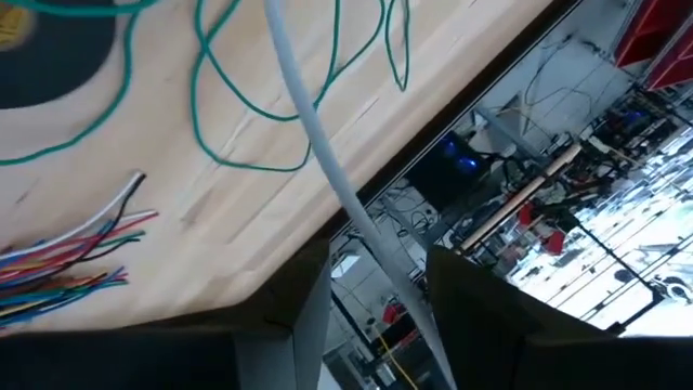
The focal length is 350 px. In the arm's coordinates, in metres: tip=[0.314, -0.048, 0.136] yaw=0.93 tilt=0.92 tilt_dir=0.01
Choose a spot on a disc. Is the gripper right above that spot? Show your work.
Disc: at (54, 47)
Spot straight below the gripper: (184, 32)
Offset right in the image ≈ -0.047 m
Offset up in the image ≈ 0.025 m, after correcting for the viewing angle (in raw pixels, the point is below the landing spot)
Image right, in the arm's axes = (cos(yaw), sin(yaw)) = (cos(0.93), sin(0.93)) = (0.598, 0.802)
Image up, in the arm's axes = (-sin(yaw), cos(yaw)) = (-0.802, 0.598)
Move = offset right × image right + offset up × image up = -0.047 × (0.598, 0.802) + 0.025 × (-0.802, 0.598) = (-0.048, -0.023) m
New position = tip + move = (0.314, -0.048) + (-0.048, -0.023) = (0.266, -0.071) m
Length of the move = √((-0.048)² + (-0.023)²) = 0.053 m
Lined up (within 0.02 m)? 0.053 ≥ 0.02, so no
